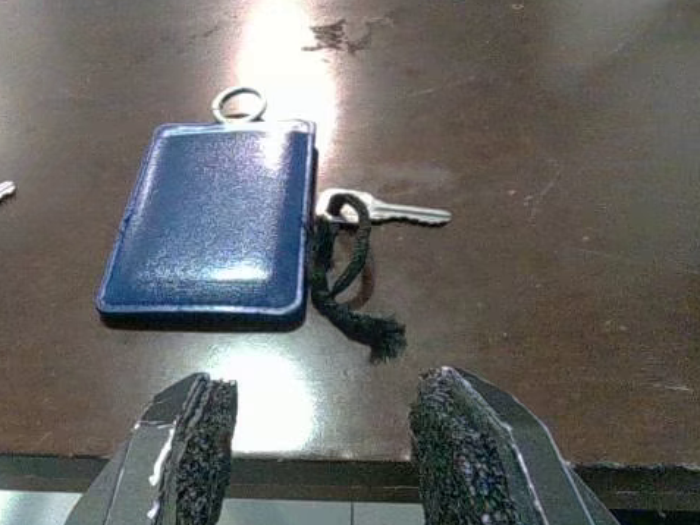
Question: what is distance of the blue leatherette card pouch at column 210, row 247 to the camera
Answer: 21.0 cm

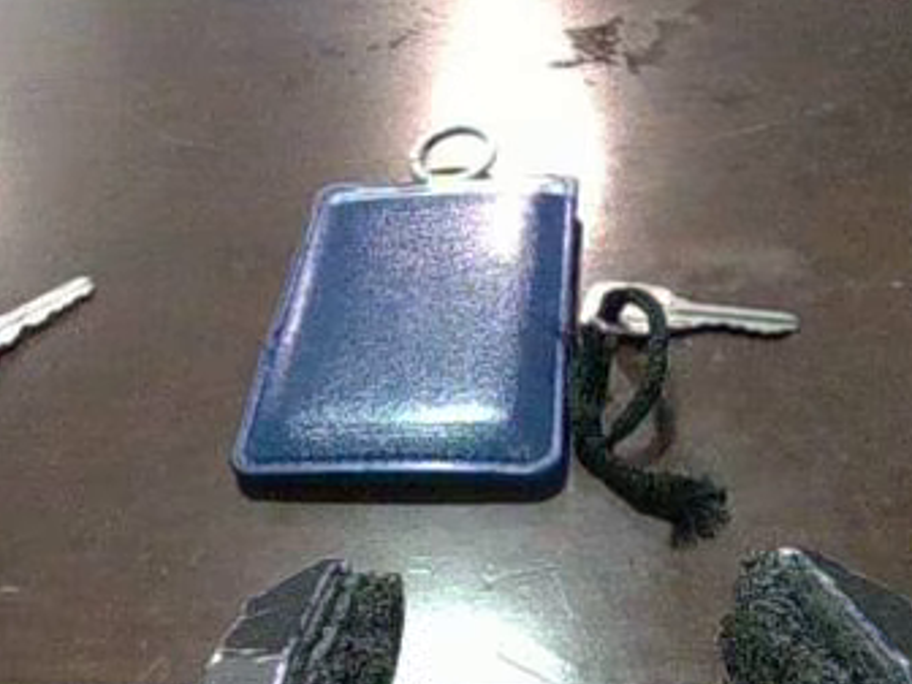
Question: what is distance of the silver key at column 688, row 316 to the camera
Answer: 25.6 cm

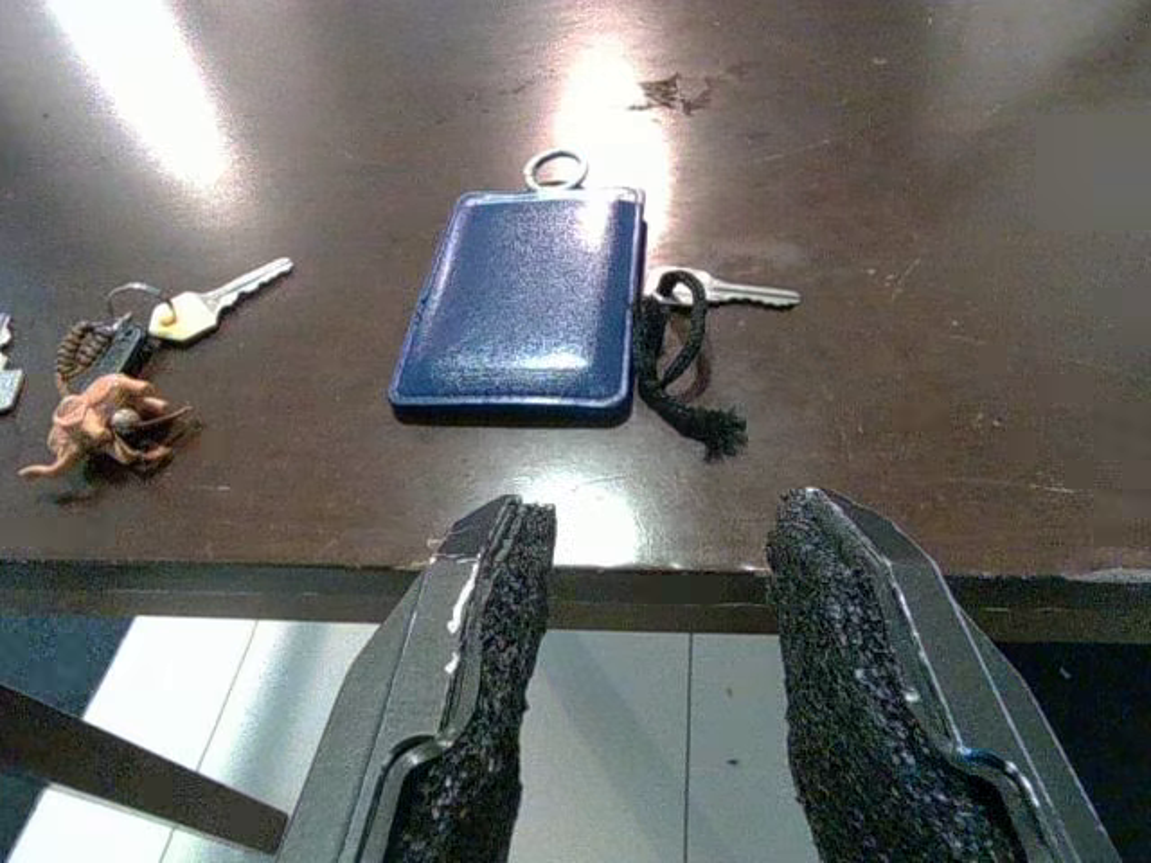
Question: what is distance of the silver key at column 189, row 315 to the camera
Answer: 24.6 cm

